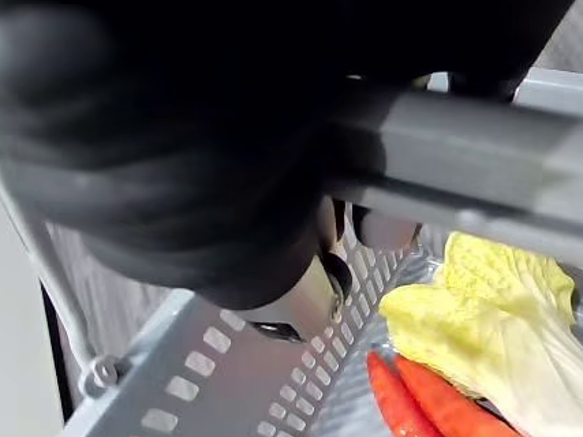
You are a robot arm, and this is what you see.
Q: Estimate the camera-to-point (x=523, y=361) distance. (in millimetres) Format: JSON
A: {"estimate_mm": 235}
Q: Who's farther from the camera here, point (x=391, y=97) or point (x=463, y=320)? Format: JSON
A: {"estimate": "point (x=463, y=320)"}
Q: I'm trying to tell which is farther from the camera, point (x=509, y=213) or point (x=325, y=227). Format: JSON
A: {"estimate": "point (x=325, y=227)"}
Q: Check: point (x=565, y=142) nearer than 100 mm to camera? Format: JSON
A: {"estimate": true}
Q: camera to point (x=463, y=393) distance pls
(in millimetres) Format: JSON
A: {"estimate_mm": 257}
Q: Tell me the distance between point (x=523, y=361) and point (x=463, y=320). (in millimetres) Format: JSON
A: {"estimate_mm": 42}
